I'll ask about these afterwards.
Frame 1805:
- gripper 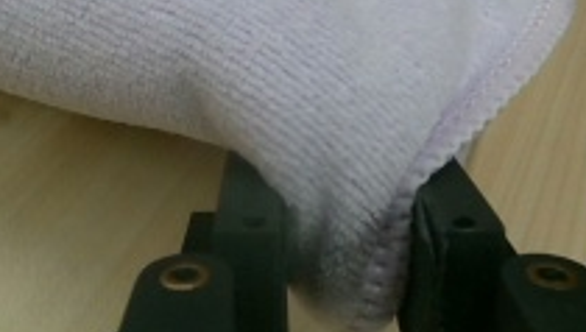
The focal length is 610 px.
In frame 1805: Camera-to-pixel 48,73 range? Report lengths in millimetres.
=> roughly 93 millimeters
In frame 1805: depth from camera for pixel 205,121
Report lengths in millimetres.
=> roughly 95 millimeters
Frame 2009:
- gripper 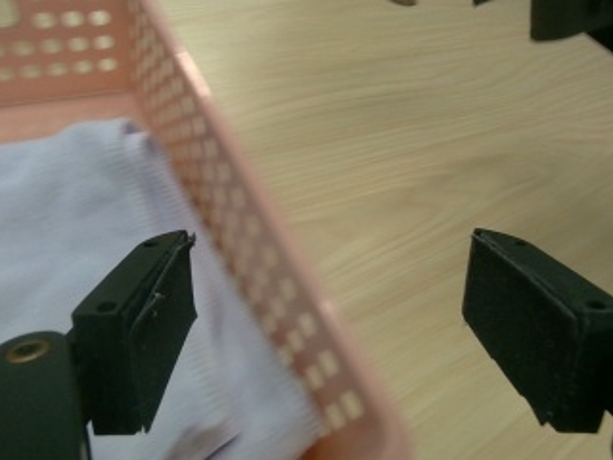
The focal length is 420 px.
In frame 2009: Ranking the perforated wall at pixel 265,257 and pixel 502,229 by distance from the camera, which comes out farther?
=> pixel 502,229
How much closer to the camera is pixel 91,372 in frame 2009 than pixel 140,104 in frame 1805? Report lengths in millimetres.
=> 31 millimeters
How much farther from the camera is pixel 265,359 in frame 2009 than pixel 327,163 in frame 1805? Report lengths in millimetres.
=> 83 millimeters
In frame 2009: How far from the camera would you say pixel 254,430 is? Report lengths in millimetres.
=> roughly 156 millimeters
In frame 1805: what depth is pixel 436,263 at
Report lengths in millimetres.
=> roughly 78 millimeters
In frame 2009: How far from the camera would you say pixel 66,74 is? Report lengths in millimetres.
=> roughly 259 millimeters
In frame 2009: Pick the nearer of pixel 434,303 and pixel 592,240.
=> pixel 434,303
